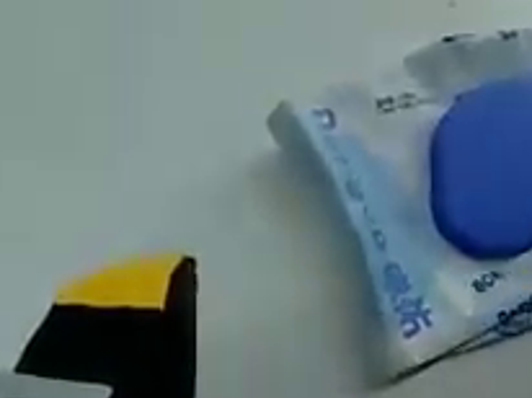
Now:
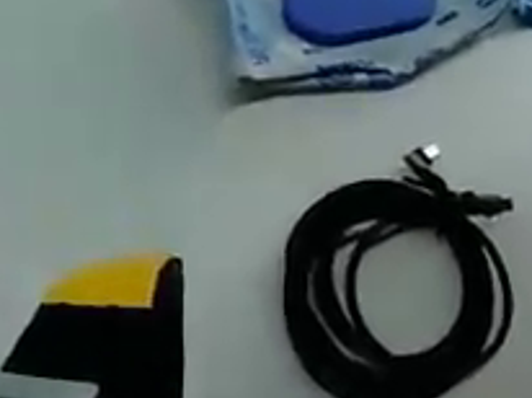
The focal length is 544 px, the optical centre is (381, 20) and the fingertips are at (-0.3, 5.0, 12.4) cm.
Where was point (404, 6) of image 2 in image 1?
out of view
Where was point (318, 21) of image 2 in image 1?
[487, 224]
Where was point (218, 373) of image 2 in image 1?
out of view
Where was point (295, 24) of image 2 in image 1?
[455, 231]
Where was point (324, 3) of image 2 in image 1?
[492, 185]
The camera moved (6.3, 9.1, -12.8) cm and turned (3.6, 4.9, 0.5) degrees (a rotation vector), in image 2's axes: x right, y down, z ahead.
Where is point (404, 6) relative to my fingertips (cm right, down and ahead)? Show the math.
In image 1: out of view, so can't triangulate
Depth ≈ 36.2 cm
Right of the camera = (x − centre x) × depth ÷ focal length = (404 − 381) × 36.2 ÷ 544 = 1.5 cm
Down from the camera = (y − centre y) × depth ÷ focal length = (6 − 20) × 36.2 ÷ 544 = -0.9 cm
Offset = (right, down, depth) − fingertips = (1.5, -0.9, 36.2) − (-0.3, 5.0, 12.4) = (1.8, -5.9, 23.8) cm
Between the fingers? no
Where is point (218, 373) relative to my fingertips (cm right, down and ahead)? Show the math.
In image 1: out of view, so can't triangulate
Depth ≈ 17.7 cm
Right of the camera ≈ -6.5 cm
Down from the camera ≈ 14.1 cm
Offset = (right, down, depth) − fingertips = (-6.5, 14.1, 17.7) − (-0.3, 5.0, 12.4) = (-6.2, 9.1, 5.3) cm
Between the fingers? no
